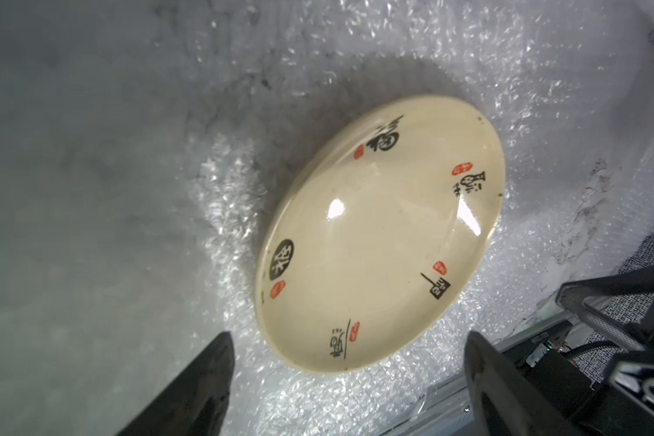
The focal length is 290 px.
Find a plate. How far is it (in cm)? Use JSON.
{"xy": [376, 240], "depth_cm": 15.6}
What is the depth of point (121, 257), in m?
0.104
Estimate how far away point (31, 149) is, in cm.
8.2
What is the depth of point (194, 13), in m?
0.088
